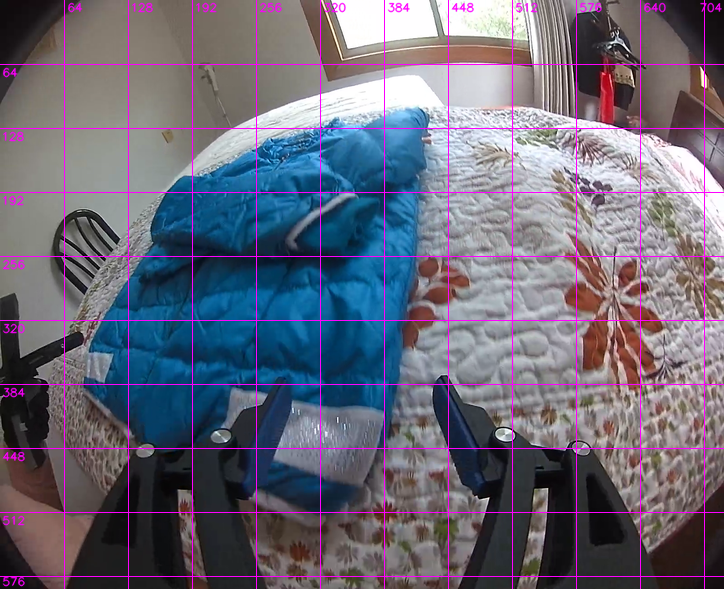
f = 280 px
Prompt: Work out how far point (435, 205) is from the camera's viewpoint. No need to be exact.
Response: Roughly 26 cm

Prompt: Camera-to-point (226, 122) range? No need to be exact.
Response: Roughly 156 cm

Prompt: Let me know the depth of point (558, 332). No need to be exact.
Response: Roughly 16 cm

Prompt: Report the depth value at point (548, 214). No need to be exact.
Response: Roughly 21 cm

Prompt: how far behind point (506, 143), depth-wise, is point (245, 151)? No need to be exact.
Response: Roughly 30 cm

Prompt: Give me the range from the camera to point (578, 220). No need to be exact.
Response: Roughly 22 cm

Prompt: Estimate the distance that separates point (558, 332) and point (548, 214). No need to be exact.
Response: Roughly 13 cm

